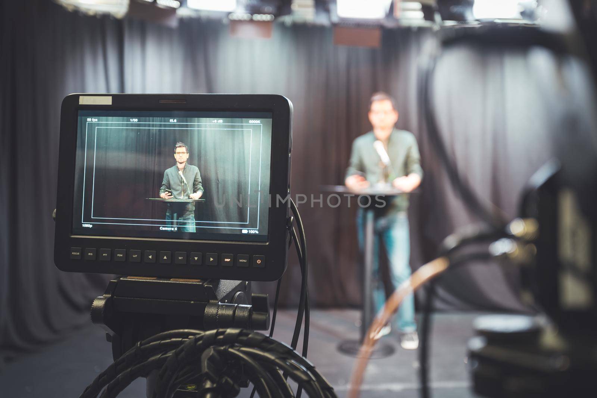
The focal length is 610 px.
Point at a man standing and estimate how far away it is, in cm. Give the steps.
Pixel: (394, 209)
Edges: (378, 92), (405, 348)
Size in the image = √((405 - 378)² + (348 - 92)²) = 257 px
Actual size ≈ 181.1 cm
Depth = focal length · actual size / size in the image = 610 · 181.1 / 257 = 429.8 cm
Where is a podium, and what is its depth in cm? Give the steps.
Pixel: (367, 265)
Edges: (368, 187), (371, 356)
Size in the image = √((371 - 368)² + (356 - 187)²) = 169 px
Actual size ≈ 106.9 cm
Depth = focal length · actual size / size in the image = 610 · 106.9 / 169 = 385.9 cm
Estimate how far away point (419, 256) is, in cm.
521.1
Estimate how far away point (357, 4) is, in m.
4.50
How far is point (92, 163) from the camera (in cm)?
133.7
